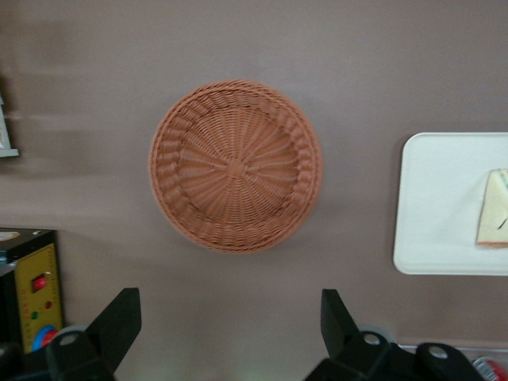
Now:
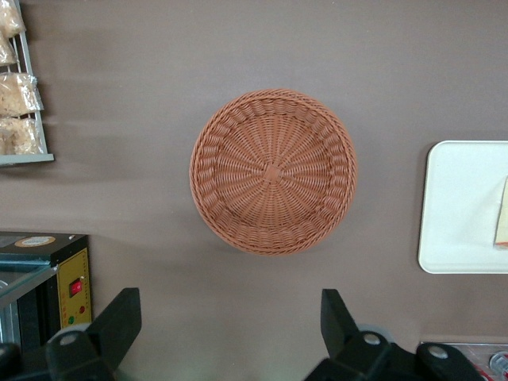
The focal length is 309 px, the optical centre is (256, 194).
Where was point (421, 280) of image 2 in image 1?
[397, 281]
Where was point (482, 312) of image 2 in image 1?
[463, 315]
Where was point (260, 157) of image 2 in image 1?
[223, 151]
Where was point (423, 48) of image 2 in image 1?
[396, 33]
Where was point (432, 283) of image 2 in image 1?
[408, 284]
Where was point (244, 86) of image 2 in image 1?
[206, 77]
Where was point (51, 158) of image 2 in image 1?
[16, 153]
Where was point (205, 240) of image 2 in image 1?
[172, 236]
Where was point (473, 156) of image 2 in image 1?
[452, 149]
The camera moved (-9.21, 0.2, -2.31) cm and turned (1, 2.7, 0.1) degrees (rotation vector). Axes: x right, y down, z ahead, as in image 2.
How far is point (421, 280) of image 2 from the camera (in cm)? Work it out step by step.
Same point in image 1: (397, 281)
Lens distortion: small
With the camera's turn undone = (397, 281) rotated by (-1, -2.7, -0.1) degrees = (381, 285)
Disparity in x = 381 - 421 = -40 px
Pixels from centre = 381 - 256 = 125 px
Depth = (focal length × move right - pixels from centre × move ahead) / disparity = (309 × (-9.21) - 125 × (-2.31)) / (-40) = (-2845.89 - (-288.75)) / (-40) = -2557.14 / (-40) = 63.9 cm
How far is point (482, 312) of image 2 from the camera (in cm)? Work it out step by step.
Same point in image 1: (463, 315)
Lens distortion: small
With the camera's turn undone = (463, 315) rotated by (-1, -2.7, -0.1) degrees = (444, 317)
Disparity in x = 444 - 482 = -38 px
Pixels from centre = 444 - 256 = 188 px
Depth = (focal length × move right - pixels from centre × move ahead) / disparity = (309 × (-9.21) - 188 × (-2.31)) / (-38) = (-2845.89 - (-434.28)) / (-38) = -2411.61 / (-38) = 63.5 cm
